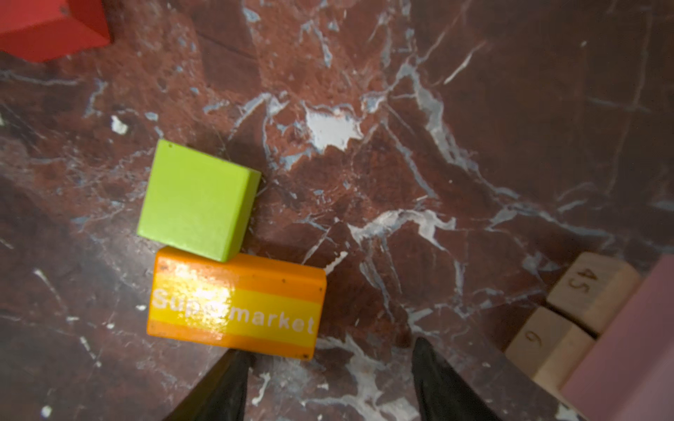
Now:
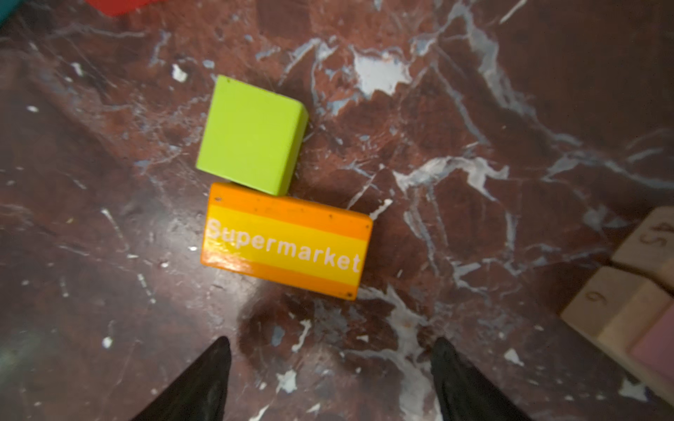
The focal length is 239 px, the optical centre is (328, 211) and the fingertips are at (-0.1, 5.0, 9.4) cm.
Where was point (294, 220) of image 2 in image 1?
[245, 286]
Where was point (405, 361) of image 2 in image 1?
[365, 405]
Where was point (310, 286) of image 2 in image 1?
[265, 349]
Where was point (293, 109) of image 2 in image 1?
[240, 175]
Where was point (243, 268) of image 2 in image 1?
[193, 337]
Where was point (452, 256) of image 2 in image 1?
[406, 303]
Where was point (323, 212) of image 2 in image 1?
[276, 276]
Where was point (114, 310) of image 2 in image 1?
[53, 376]
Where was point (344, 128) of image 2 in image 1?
[297, 183]
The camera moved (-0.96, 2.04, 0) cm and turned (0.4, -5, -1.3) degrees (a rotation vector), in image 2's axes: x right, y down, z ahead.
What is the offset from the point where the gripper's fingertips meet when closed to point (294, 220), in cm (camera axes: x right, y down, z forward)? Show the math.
Same point in image 1: (245, 286)
Lens distortion: small
Without the rotation = (245, 286) rotated by (-0.4, 5, 1.3) degrees = (266, 284)
Parallax in y = 284 − 220 = 64 px
Pixels from centre = 284 − 211 = 73 px
Depth = (focal length × move down − pixels from centre × move ahead) ÷ parallax = (239 × 2.04 − 73 × 0) ÷ 64 = (487.56 − 0) ÷ 64 = 487.56 ÷ 64 = 7.6 cm
Right of the camera = (x − centre x) × depth ÷ focal length = (294 − 328) × 7.6 ÷ 239 = -1.1 cm
Down from the camera = (y − centre y) × depth ÷ focal length = (220 − 211) × 7.6 ÷ 239 = 0.3 cm
Offset = (right, down, depth) − fingertips = (-1.1, 0.3, 7.6) − (-0.1, 5.0, 9.4) = (-1.0, -4.7, -1.8) cm
If I closed now, would that point be between the fingertips? no
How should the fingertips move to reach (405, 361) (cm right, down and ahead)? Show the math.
Same point in image 1: (365, 405)
Lens distortion: small
Without the rotation = (365, 405) rotated by (-0.4, 5, 1.3) degrees = (382, 412)
Parallax in y = 412 − 361 = 51 px
Pixels from centre = 412 − 211 = 201 px
Depth = (focal length × move down − pixels from centre × move ahead) ÷ parallax = (239 × 2.04 − 201 × 0) ÷ 51 = (487.56 − 0) ÷ 51 = 487.56 ÷ 51 = 9.6 cm
Right of the camera ≈ 3.1 cm
Down from the camera ≈ 5.6 cm
Offset = (right, down, depth) − fingertips = (3.1, 5.6, 9.6) − (-0.1, 5.0, 9.4) = (3.2, 0.6, 0.2) cm
If I closed now, would that point be between the fingertips? maybe
